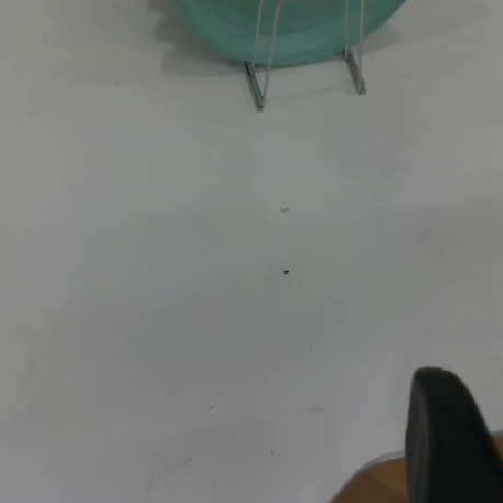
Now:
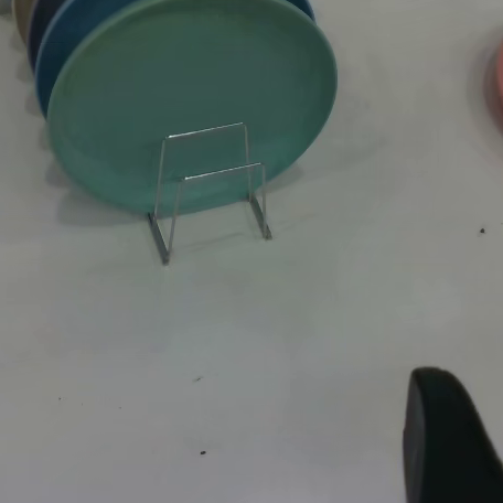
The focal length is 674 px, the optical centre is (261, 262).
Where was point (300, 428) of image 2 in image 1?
[382, 259]
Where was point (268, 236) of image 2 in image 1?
[362, 91]
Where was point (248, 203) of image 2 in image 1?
[344, 61]
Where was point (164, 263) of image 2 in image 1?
[259, 109]
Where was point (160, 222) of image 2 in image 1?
[257, 70]
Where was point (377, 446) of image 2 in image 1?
[460, 280]
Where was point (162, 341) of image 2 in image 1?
[253, 176]
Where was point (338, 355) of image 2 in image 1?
[425, 199]
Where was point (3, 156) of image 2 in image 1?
[117, 13]
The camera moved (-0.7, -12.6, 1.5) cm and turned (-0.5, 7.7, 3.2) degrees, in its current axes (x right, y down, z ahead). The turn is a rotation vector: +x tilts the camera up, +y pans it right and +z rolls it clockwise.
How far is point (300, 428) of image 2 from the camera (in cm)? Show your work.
Match in image 1: (382, 259)
Lens distortion: small
Corrected for the turn = (382, 259) rotated by (0.5, -7.7, -3.2) degrees = (290, 249)
Disparity in y = 249 − 428 = -179 px
Pixels from centre = 249 − 262 = -13 px
Depth = (focal length × move down − pixels from centre × move ahead) ÷ disparity = (674 × (-12.6) − (-13) × 1.5) ÷ (-179) = (-8492.4 − (-19.5)) ÷ (-179) = -8472.9 ÷ (-179) = 47.3 cm
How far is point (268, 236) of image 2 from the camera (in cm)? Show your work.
Match in image 1: (362, 91)
Lens distortion: small
Corrected for the turn = (362, 91) rotated by (0.5, -7.7, -3.2) degrees = (261, 84)
Disparity in y = 84 − 236 = -152 px
Pixels from centre = 84 − 262 = -178 px
Depth = (focal length × move down − pixels from centre × move ahead) ÷ disparity = (674 × (-12.6) − (-178) × 1.5) ÷ (-152) = (-8492.4 − (-267)) ÷ (-152) = -8225.4 ÷ (-152) = 54.1 cm
